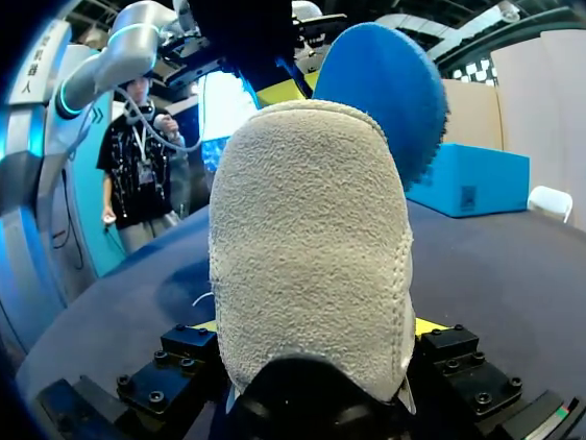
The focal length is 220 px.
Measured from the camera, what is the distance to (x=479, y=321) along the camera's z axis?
10.4 centimetres

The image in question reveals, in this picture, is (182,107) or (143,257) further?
(182,107)

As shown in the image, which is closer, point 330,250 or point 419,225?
point 330,250

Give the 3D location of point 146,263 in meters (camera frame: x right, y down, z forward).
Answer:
(-0.251, 0.066, 0.307)

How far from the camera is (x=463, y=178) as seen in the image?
309 millimetres

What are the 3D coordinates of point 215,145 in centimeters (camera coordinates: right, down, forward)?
(-77.5, -73.3, 198.5)

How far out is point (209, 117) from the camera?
1.701 metres

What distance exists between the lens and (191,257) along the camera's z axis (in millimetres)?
311

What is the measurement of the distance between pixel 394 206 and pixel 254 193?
4.0 cm

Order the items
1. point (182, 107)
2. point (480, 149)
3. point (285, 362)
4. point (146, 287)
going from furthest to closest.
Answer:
point (182, 107) → point (480, 149) → point (146, 287) → point (285, 362)

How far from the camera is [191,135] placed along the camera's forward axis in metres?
2.054

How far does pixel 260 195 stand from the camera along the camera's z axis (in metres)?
0.060

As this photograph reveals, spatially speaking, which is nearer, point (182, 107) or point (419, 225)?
point (419, 225)

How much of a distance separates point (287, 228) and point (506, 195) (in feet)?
1.760

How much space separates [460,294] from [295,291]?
17.3 cm

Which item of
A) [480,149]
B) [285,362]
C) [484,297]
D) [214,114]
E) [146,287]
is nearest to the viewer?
[285,362]

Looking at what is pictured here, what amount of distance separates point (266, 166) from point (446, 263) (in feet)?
0.749

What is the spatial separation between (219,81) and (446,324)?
2113 mm

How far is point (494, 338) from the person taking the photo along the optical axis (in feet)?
0.275

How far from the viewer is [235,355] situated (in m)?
0.055

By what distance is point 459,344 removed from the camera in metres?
0.052

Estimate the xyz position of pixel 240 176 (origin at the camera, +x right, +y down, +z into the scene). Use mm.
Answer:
(-16, -13, 62)

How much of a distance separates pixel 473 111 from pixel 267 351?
9.393 feet
